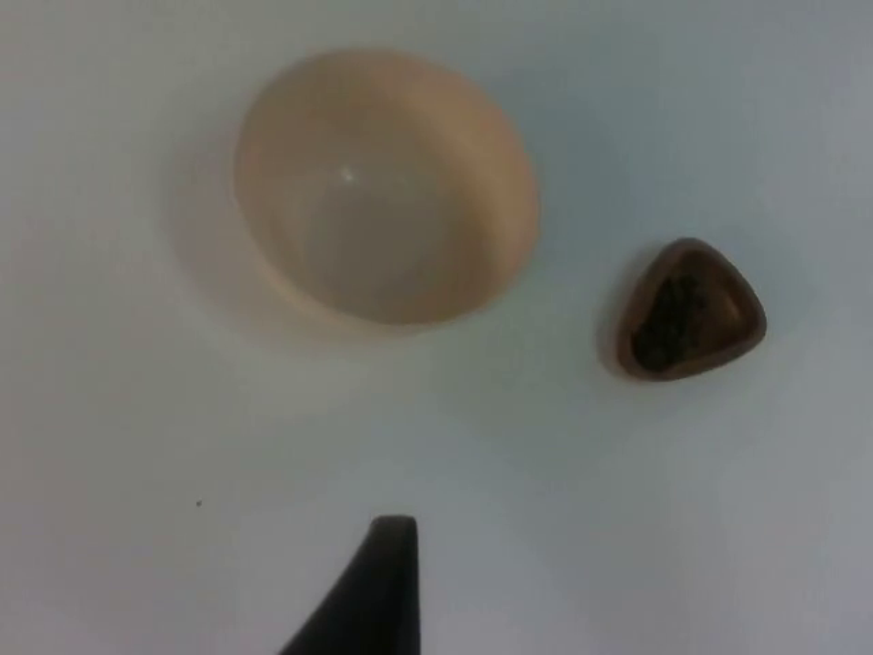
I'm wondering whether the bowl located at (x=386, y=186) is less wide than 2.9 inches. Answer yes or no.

No.

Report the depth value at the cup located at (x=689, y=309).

47.7 centimetres.

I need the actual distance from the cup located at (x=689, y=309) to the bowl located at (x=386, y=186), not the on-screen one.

18.5 centimetres.

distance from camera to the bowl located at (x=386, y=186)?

46.8 centimetres.

